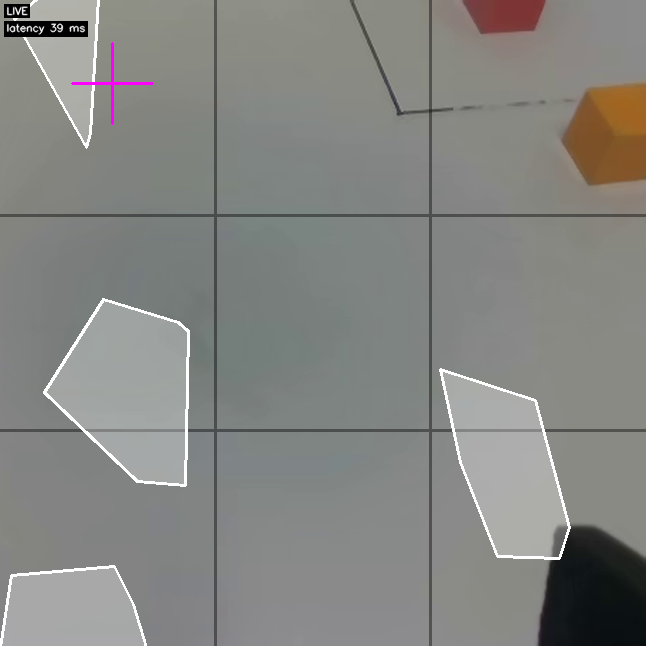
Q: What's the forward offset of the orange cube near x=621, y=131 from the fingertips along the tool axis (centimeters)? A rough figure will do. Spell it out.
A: thirty-seven centimetres
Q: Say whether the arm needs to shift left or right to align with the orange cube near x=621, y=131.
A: right
